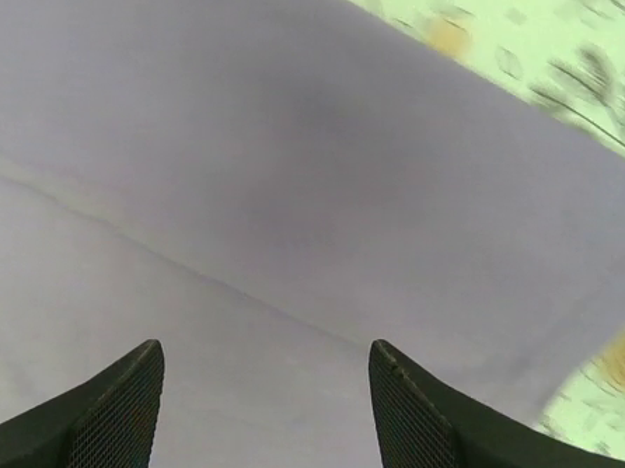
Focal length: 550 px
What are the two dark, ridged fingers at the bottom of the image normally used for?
Grasping and holding objects.

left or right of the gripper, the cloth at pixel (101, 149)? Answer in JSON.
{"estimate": "left"}

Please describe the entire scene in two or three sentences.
A plain greyish-purple cloth with a crease running across it fills most of the view. Beneath it, a pale green surface with a leafy pattern and yellowish patches is visible at the upper right and lower right. Two dark, ridged gripper fingers extend into the view from the bottom edge.

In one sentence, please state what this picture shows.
The picture shows a slightly blurred, close view of a greyish cloth lying on a pale green patterned surface, with two dark gripper fingers in the foreground.

